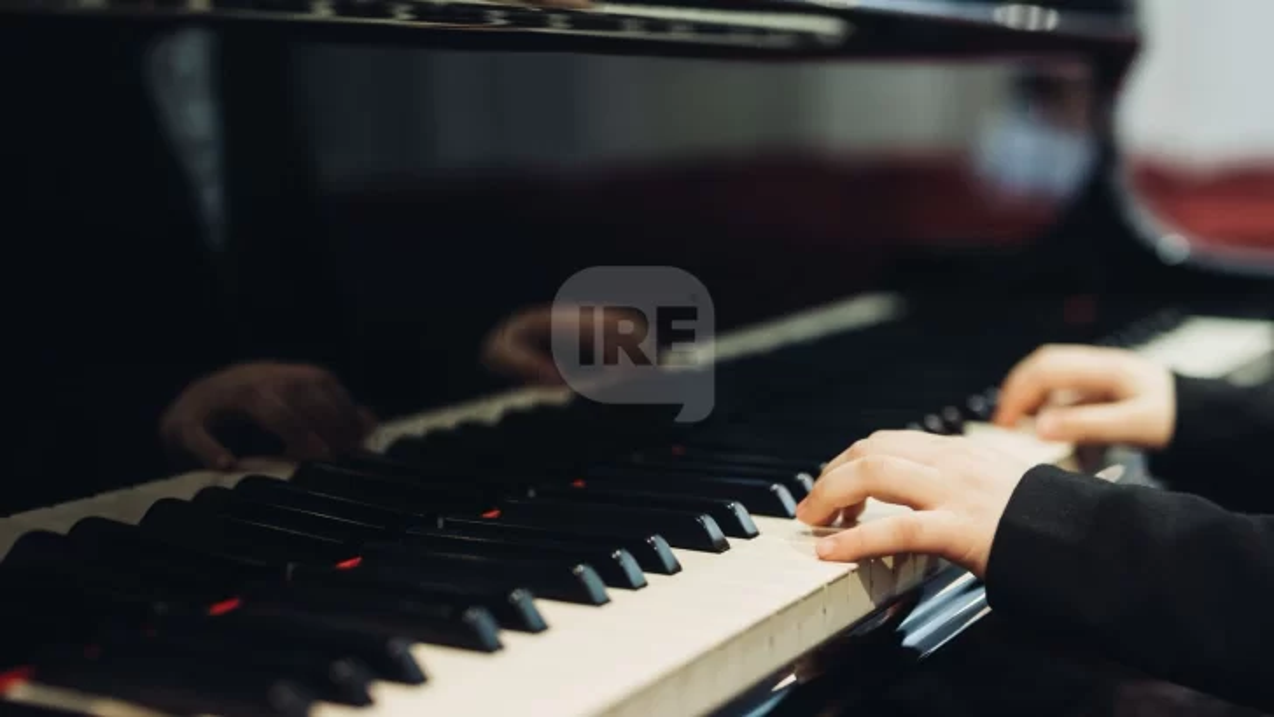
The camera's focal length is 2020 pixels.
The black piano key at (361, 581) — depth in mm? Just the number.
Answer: 365
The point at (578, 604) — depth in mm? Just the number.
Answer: 364
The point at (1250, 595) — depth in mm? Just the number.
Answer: 401
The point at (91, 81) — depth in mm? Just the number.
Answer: 485
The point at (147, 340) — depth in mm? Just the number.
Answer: 493
